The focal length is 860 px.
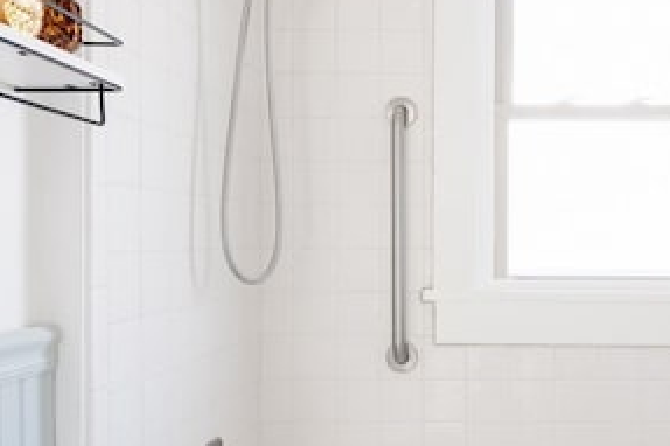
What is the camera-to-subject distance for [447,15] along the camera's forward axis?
88.3 inches

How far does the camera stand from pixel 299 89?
2.32 m

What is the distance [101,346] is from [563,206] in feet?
4.30

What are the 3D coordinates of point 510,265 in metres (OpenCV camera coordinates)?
(0.48, 0.12, 2.33)

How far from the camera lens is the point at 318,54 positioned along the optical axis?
7.58 feet

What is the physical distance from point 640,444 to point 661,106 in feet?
2.99

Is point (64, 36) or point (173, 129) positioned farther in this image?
point (173, 129)

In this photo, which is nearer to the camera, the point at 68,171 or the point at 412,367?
the point at 68,171

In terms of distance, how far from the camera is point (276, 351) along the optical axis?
2.32 m

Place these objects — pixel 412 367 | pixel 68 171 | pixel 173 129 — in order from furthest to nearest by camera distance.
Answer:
pixel 412 367, pixel 173 129, pixel 68 171

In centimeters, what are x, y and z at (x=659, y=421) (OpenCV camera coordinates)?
(84, 52, 213)

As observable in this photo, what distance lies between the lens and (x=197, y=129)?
6.36 feet

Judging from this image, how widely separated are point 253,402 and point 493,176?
86cm

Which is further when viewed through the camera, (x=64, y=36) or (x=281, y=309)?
(x=281, y=309)

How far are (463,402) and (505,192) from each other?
58 cm

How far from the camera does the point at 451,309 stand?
7.33 feet

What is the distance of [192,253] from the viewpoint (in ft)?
6.20

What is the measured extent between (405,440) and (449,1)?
115 centimetres

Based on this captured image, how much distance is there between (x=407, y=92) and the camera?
89.4 inches

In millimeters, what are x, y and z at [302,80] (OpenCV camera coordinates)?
(-76, -372, 2322)

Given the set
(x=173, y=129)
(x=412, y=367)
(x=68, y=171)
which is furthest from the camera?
(x=412, y=367)

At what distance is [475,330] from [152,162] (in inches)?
37.5

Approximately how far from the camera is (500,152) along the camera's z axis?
2.34 m
